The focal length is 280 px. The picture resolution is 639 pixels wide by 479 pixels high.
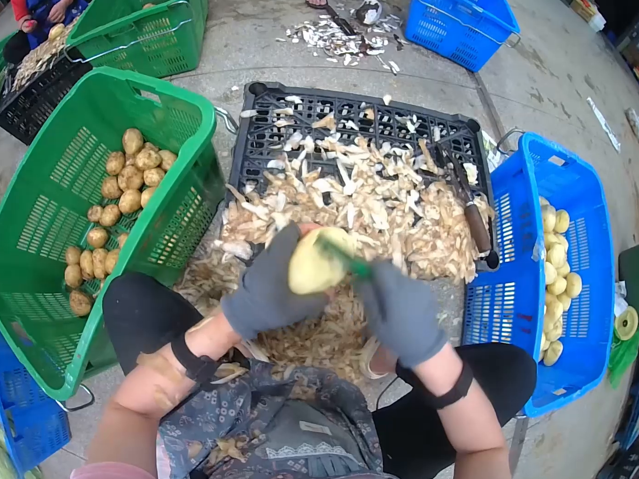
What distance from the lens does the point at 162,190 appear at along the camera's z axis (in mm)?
383

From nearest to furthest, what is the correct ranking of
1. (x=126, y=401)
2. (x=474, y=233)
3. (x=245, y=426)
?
1. (x=126, y=401)
2. (x=245, y=426)
3. (x=474, y=233)

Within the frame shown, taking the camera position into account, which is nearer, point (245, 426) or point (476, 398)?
point (476, 398)

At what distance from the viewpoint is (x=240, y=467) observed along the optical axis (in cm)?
28.3

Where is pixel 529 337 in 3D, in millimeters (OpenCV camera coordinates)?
(462, 208, 458)

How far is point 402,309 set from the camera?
262mm

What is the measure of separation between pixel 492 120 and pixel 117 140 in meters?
1.394

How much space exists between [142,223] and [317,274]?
0.950 ft

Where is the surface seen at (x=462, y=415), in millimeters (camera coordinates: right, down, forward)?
(170, 201, 248)

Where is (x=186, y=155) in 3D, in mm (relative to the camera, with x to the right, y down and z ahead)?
(-211, -136, 404)

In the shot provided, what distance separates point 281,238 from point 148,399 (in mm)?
232

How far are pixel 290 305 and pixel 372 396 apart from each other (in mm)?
604

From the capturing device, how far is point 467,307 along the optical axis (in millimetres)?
756

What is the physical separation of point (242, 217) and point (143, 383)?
0.308 meters

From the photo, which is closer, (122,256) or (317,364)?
(122,256)

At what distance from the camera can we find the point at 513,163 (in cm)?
57.1

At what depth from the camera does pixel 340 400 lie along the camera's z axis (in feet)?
1.527

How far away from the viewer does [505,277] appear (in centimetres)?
60.0

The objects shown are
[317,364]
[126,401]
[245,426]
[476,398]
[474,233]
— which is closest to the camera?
[126,401]

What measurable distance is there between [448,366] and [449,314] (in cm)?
58.1

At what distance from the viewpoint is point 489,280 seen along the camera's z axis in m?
0.671

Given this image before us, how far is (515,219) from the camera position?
57.1cm

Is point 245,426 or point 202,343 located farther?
point 245,426
